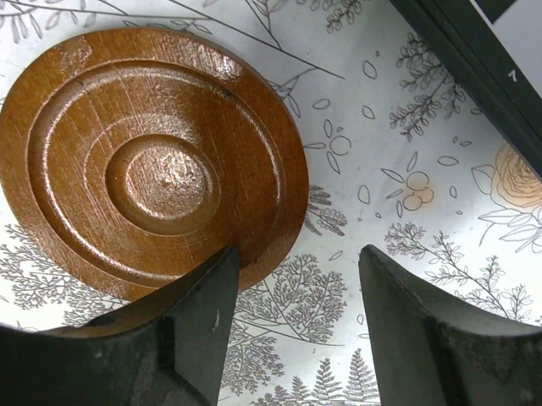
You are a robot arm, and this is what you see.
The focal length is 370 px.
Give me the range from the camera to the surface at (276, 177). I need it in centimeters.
14.1cm

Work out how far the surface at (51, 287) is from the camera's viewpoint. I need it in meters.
0.170m

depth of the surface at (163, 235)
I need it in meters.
0.152m

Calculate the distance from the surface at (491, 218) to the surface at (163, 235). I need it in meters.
0.142m

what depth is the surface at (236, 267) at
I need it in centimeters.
14.5cm

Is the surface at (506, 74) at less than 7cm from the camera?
No

